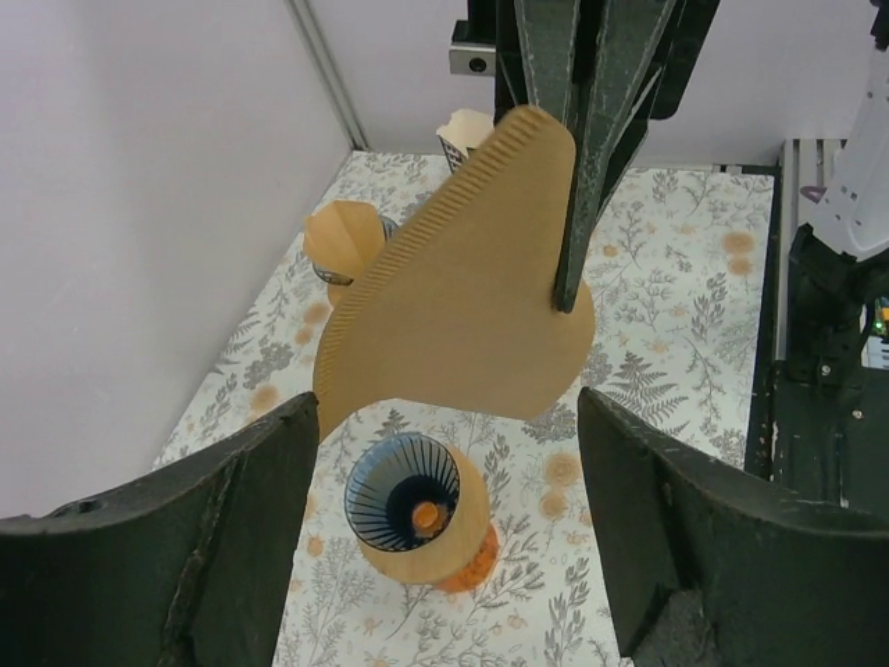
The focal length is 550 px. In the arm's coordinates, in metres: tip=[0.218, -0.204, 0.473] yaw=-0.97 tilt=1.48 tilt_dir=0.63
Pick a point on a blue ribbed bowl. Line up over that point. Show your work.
Blue ribbed bowl: at (409, 468)
Spot straight below the gripper: (579, 626)
Offset right in the picture ≈ -0.120 m
Offset up in the picture ≈ 0.109 m
Picture right, in the arm's axes = (cos(yaw), sin(yaw)) = (cos(-0.97), sin(-0.97)) = (0.565, -0.825)
Picture up, in the arm's axes = (-sin(yaw), cos(yaw)) = (0.825, 0.565)
Move = offset right × picture right + offset up × picture up = -0.120 × (0.565, -0.825) + 0.109 × (0.825, 0.565) = (0.022, 0.161) m
New position = tip + move = (0.218, -0.204) + (0.022, 0.161) = (0.240, -0.043) m
Length of the move = √(0.022² + 0.161²) = 0.162 m
Lined up before the move (within 0.02 m)? 0.162 ≥ 0.02, so no
